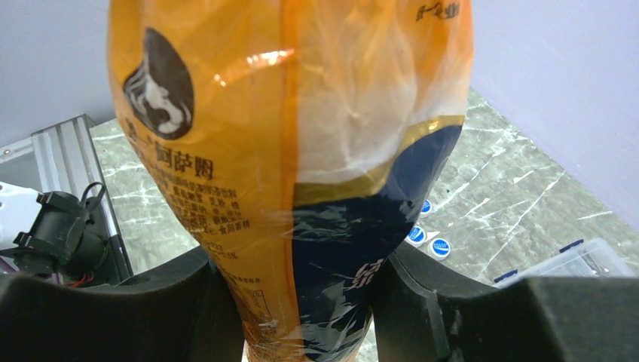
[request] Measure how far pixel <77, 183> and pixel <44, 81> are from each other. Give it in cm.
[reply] Approx. 19 cm
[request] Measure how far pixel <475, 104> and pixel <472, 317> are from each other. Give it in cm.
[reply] Approx. 69 cm
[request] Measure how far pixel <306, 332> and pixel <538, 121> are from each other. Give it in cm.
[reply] Approx. 64 cm
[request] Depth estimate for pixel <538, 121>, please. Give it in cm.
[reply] Approx. 59 cm
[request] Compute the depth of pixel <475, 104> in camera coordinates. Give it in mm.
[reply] Approx. 657 mm
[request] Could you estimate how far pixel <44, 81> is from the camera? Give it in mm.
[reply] Approx. 555 mm
